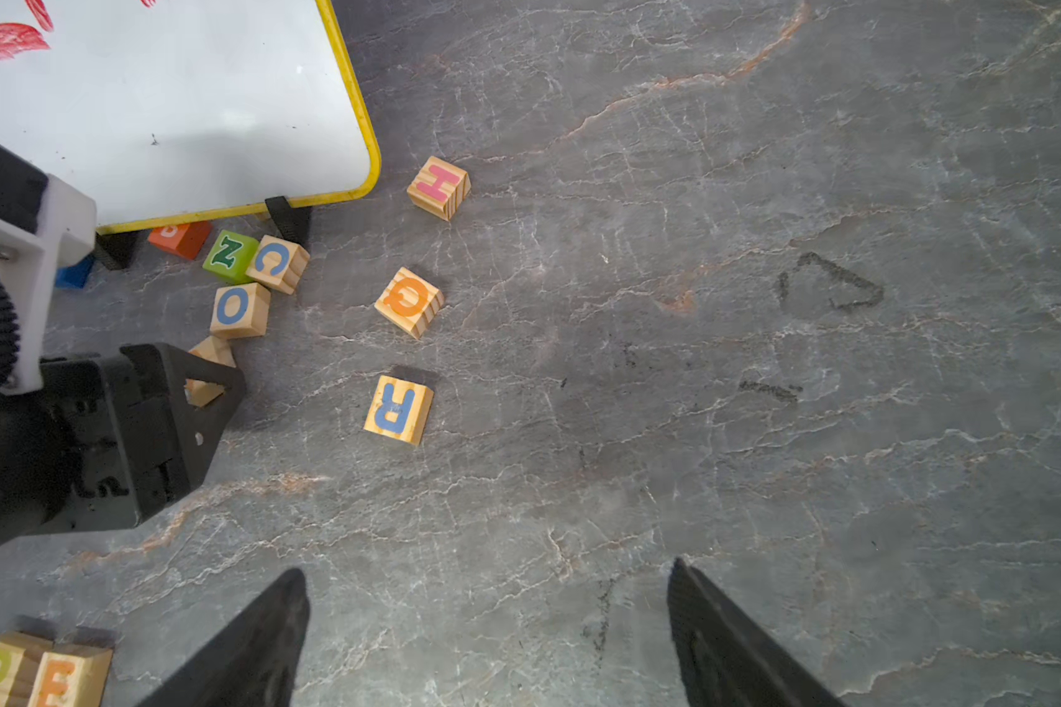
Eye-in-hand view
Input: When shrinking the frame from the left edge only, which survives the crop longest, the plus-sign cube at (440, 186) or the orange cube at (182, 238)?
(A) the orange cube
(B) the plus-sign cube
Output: B
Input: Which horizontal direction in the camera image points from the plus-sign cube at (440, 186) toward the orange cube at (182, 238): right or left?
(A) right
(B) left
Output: B
